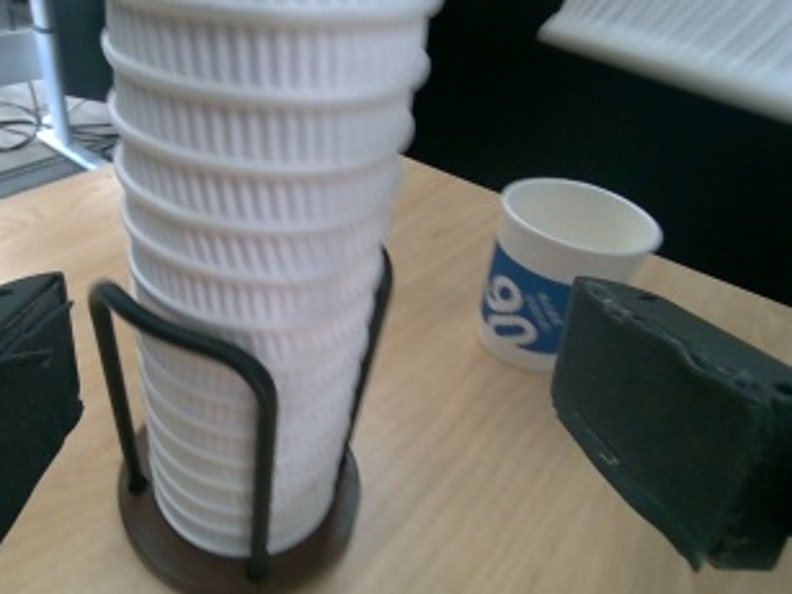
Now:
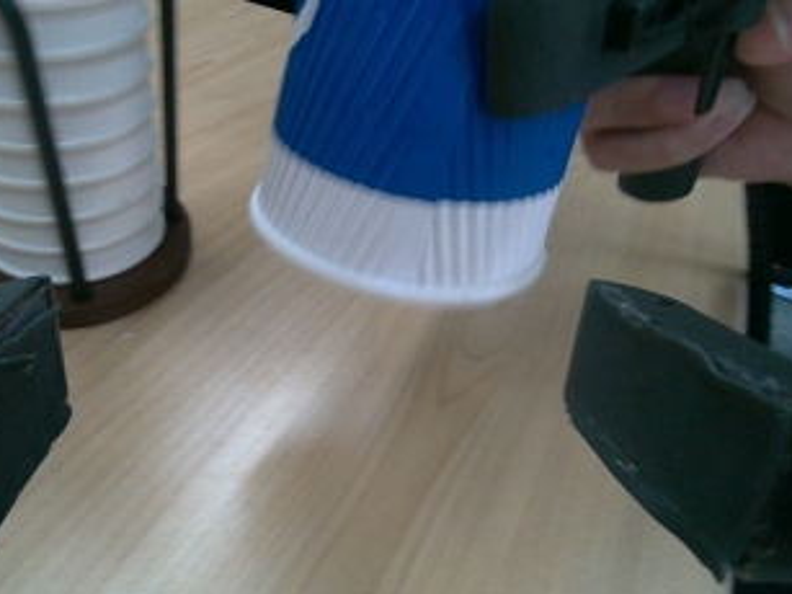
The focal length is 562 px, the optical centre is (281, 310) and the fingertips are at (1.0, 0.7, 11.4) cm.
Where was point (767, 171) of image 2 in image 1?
out of view
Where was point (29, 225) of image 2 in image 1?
[221, 492]
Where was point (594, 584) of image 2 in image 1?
out of view
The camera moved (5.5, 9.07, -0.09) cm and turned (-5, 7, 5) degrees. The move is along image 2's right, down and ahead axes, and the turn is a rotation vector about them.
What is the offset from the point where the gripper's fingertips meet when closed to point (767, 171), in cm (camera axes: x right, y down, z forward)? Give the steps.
Same point in image 1: out of view, so can't triangulate
Estimated depth ≈ 18.1 cm
Right of the camera = (x - centre x) × depth / focal length = (767 - 281) × 18.1 / 562 = 15.7 cm
Down from the camera = (y - centre y) × depth / focal length = (171 - 310) × 18.1 / 562 = -4.5 cm
Offset = (right, down, depth) - fingertips = (15.7, -4.5, 18.1) - (1.0, 0.7, 11.4) = (14.7, -5.2, 6.7) cm
If I closed now, would that point be between the fingertips? no
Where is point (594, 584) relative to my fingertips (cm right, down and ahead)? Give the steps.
Same point in image 1: out of view, so can't triangulate
Estimated depth ≈ 17.1 cm
Right of the camera ≈ 9.7 cm
Down from the camera ≈ 8.4 cm
Offset = (right, down, depth) - fingertips = (9.7, 8.4, 17.1) - (1.0, 0.7, 11.4) = (8.7, 7.7, 5.7) cm
If I closed now, would that point be between the fingertips? no
